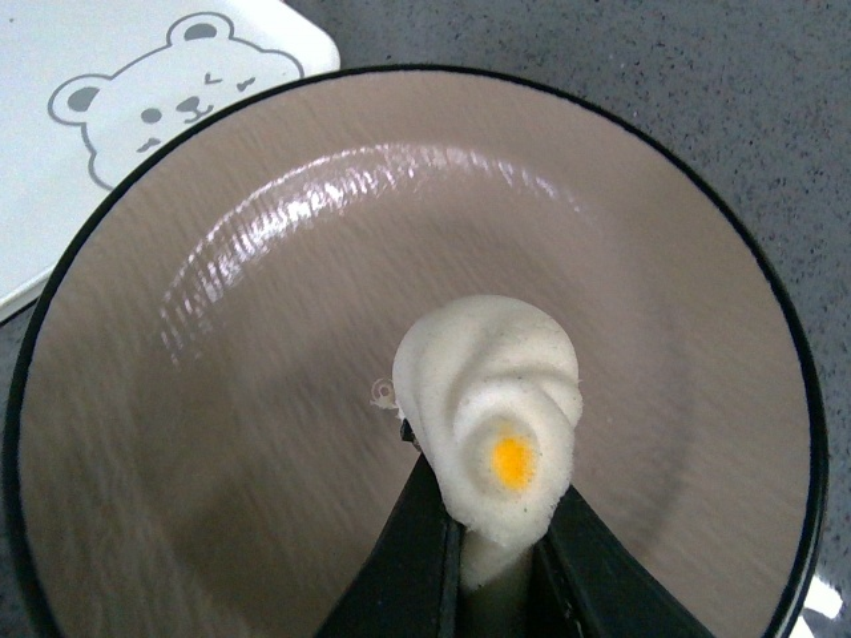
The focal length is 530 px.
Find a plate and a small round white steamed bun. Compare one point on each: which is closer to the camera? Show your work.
Plate: pixel (208, 471), depth ~ 14.8 cm
Small round white steamed bun: pixel (486, 375), depth ~ 7.5 cm
Comparison: 7.5 < 14.8
Closer to the camera: small round white steamed bun
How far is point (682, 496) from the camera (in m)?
0.14
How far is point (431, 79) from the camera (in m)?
0.19
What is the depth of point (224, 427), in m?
0.16
